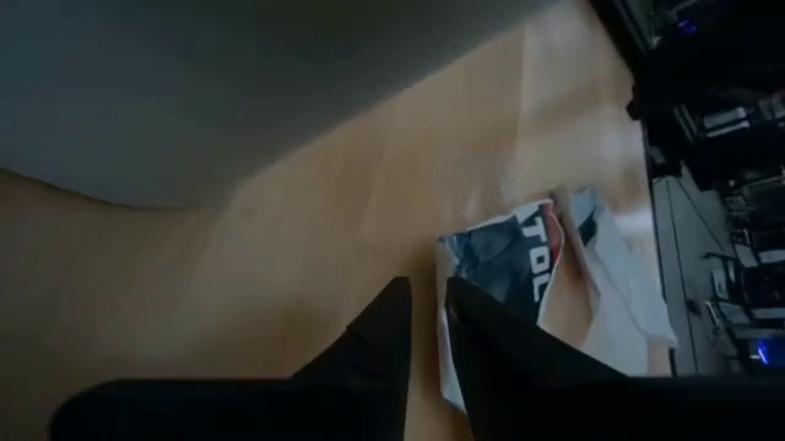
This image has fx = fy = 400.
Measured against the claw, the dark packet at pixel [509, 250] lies right.
